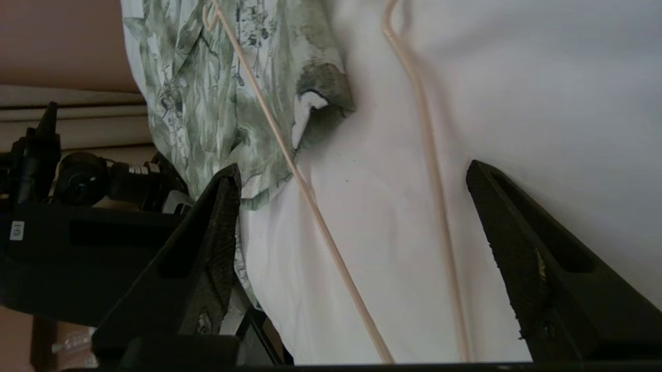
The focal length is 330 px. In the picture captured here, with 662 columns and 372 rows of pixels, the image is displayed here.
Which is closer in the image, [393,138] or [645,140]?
[645,140]

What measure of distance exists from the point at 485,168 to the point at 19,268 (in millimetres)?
457

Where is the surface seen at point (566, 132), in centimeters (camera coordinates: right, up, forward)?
(6.3, 1.5, 8.8)

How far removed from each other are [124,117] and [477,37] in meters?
1.339

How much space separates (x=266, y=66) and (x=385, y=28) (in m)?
0.113

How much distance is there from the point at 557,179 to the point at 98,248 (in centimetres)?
49.2

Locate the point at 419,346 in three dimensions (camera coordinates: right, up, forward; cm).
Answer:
(4.1, -7.4, 15.1)

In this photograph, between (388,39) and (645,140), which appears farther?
(388,39)

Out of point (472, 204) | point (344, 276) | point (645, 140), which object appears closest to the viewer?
point (645, 140)

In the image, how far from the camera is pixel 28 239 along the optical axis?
0.377m

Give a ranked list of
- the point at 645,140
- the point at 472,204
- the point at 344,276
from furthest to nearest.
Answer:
the point at 344,276 > the point at 472,204 > the point at 645,140

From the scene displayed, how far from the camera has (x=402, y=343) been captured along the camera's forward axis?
15.9 cm

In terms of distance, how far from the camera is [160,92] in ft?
1.785

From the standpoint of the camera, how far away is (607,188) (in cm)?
8.4

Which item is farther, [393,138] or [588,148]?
[393,138]

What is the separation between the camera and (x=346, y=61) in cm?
15.6

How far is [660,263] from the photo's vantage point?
0.082 m

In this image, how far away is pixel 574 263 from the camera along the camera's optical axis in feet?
0.250

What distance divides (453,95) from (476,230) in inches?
1.86

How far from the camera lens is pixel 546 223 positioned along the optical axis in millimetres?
86

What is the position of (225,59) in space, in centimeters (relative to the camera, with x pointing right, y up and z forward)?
(-9.1, 11.0, 28.9)

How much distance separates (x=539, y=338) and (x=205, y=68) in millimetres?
344

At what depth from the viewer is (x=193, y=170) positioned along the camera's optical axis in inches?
18.11
